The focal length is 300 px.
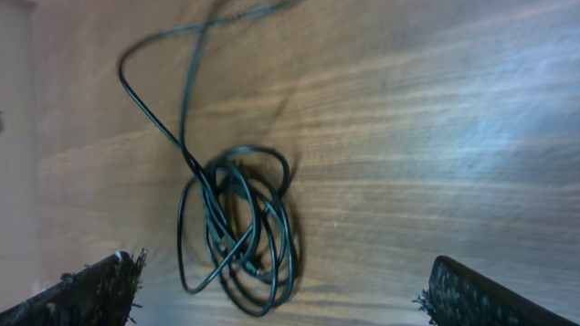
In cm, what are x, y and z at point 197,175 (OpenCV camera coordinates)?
(-9.7, 1.3, 31.3)

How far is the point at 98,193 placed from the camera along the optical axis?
500 mm

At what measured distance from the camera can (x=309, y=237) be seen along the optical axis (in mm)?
238

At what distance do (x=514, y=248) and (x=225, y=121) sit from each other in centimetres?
24.8

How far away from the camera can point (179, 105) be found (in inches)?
13.61

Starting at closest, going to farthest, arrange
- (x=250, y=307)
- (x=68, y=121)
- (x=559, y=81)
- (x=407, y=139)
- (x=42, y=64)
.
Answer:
(x=559, y=81), (x=407, y=139), (x=250, y=307), (x=68, y=121), (x=42, y=64)

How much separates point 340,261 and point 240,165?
12.7 cm

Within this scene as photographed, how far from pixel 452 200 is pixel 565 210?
0.162 ft

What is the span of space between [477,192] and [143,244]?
1.311ft

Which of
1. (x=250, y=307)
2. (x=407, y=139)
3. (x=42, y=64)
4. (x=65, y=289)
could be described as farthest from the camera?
(x=42, y=64)

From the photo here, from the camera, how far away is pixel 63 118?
606 millimetres

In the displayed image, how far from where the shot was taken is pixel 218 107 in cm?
30.3

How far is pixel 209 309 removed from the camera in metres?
0.32

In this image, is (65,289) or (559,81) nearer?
(65,289)

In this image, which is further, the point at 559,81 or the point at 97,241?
the point at 97,241

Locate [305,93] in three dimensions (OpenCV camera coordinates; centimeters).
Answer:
(1.2, -5.6, 23.8)

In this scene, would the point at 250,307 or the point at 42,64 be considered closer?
the point at 250,307

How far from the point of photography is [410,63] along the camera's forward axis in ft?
0.62

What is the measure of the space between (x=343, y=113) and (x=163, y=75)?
0.26 m

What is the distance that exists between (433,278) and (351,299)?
0.454 feet

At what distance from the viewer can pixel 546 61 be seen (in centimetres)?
14.8

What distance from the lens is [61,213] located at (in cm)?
62.3

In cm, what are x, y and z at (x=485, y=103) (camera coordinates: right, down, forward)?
(10.9, -3.3, 16.4)
